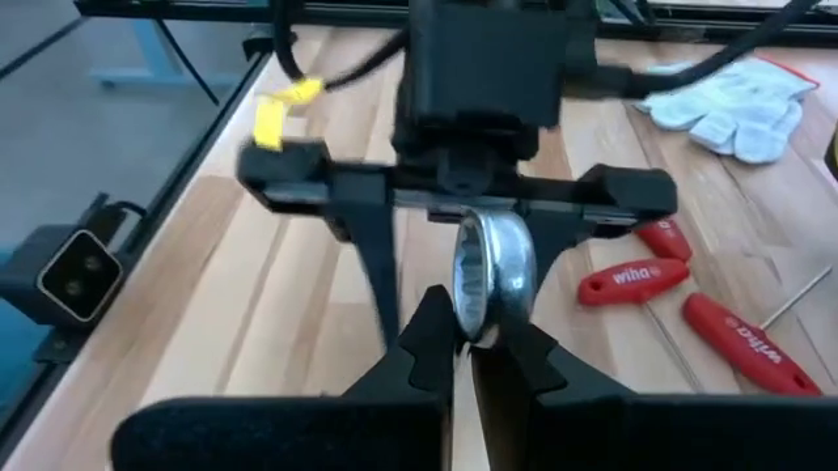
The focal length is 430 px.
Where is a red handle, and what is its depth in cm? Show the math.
Pixel: (743, 344)
Opposite edges: (736, 366), (765, 334)
Size in pixels = sqrt((765 - 736)^2 + (366 - 334)^2) = 43 px
Real size: about 2.5 cm
Distance from the camera = focal length * real size / size in pixels = 430 * 2.5 / 43 = 25.0 cm
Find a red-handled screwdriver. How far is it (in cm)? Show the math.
Pixel: (661, 234)
Opposite edges: (652, 251), (681, 233)
Size in pixels = sqrt((681 - 652)^2 + (251 - 233)^2) = 34 px
Real size: about 2.3 cm
Distance from the camera = focal length * real size / size in pixels = 430 * 2.3 / 34 = 29.1 cm
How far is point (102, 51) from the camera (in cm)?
222.7
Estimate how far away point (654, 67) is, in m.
0.48
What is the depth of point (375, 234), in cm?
16.2
